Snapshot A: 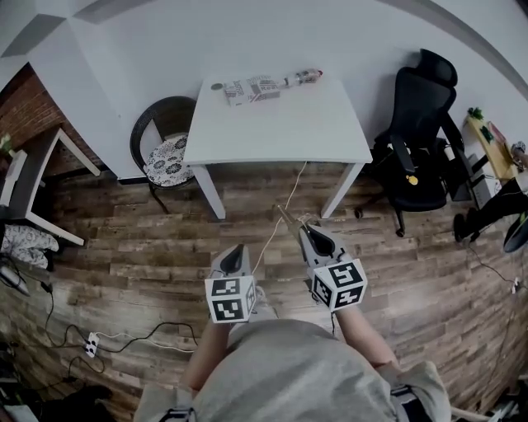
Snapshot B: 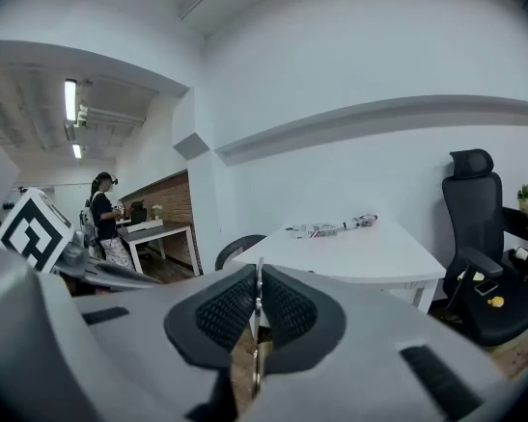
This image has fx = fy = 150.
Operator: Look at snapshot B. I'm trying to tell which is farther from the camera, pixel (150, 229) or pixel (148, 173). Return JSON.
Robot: {"estimate": "pixel (148, 173)"}
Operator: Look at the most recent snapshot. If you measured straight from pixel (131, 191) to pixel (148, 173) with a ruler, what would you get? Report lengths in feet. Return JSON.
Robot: {"estimate_ft": 4.7}
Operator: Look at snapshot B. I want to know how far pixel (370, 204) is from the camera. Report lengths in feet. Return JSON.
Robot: {"estimate_ft": 2.8}
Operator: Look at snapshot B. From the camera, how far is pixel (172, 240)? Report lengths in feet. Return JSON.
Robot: {"estimate_ft": 7.1}
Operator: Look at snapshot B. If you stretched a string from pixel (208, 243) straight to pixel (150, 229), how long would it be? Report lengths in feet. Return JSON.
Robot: {"estimate_ft": 3.1}
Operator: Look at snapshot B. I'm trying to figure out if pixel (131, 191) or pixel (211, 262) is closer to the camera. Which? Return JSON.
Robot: {"estimate": "pixel (211, 262)"}
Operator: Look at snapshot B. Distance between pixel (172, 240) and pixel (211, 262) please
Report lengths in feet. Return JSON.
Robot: {"estimate_ft": 4.1}
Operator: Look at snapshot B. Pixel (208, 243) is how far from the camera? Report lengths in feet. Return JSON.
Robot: {"estimate_ft": 4.5}
